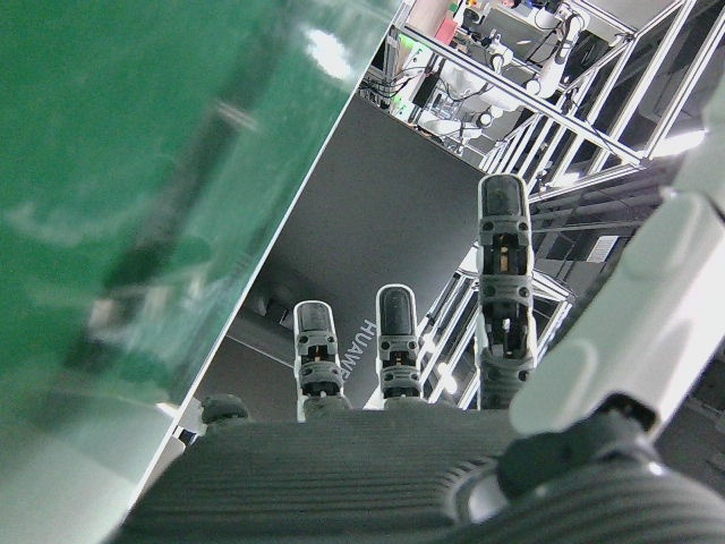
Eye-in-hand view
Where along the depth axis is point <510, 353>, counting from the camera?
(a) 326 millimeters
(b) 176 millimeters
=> b
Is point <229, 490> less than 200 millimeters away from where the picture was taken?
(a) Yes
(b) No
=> a
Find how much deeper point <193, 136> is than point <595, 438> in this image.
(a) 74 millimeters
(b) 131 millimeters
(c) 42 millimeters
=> c
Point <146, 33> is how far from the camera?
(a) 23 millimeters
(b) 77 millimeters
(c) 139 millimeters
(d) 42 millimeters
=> b
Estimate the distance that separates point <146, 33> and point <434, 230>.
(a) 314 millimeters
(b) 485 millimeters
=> b
